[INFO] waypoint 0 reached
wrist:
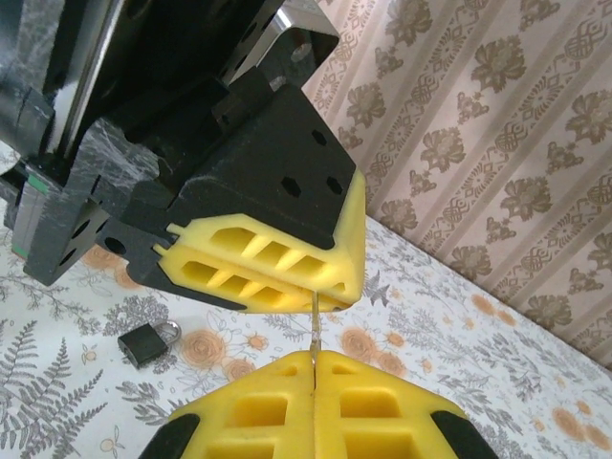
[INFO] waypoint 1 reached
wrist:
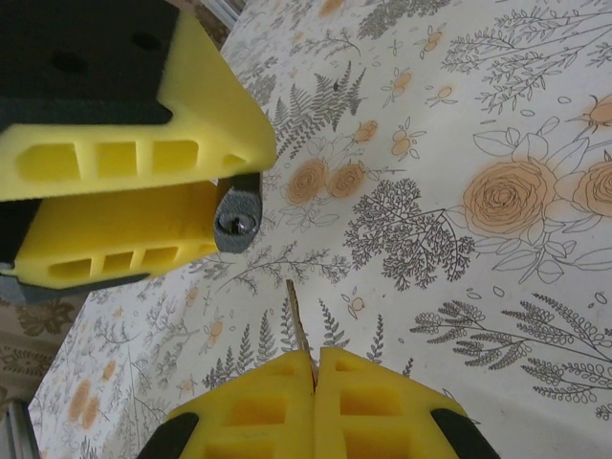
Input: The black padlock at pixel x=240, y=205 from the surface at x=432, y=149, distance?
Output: Roughly 15.3 cm.
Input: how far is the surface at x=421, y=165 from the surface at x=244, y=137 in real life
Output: That's roughly 15.2 cm.
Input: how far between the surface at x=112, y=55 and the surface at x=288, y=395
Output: I get 7.2 cm.
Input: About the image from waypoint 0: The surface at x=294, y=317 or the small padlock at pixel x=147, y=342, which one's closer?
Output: The small padlock at pixel x=147, y=342, by the look of it.
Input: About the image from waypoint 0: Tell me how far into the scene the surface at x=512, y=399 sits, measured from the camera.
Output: Somewhere near 44.8 cm.
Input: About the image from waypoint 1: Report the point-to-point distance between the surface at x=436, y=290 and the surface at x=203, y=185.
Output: They're about 11.8 cm apart.
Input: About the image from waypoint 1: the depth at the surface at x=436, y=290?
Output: That's 17.7 cm.
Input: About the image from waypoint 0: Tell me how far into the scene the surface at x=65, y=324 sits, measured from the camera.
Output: About 31.5 cm from the camera.
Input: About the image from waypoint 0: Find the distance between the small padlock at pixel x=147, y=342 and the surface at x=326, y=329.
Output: 19.0 cm
